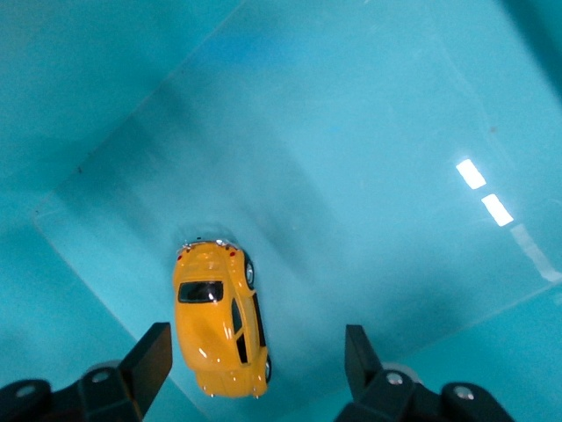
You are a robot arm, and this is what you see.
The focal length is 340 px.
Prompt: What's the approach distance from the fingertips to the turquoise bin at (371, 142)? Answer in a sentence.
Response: Projected onto the approach axis, the distance from the fingertips to the turquoise bin comes to 2.7cm.

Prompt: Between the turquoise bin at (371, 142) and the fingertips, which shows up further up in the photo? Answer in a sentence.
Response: The turquoise bin at (371, 142) is further up in the photo.

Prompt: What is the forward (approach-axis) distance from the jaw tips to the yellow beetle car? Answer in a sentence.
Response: The remaining forward travel before the fingers are even with the yellow beetle car is 1.5cm.

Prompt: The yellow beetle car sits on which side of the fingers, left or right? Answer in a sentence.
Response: In the photo, the yellow beetle car is found to the left of the gripper.

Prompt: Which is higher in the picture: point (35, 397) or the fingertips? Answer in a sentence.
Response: The fingertips are higher in the picture.

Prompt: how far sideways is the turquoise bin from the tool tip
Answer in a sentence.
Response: The lateral move that lines the hand up with the turquoise bin is 5.8cm right.

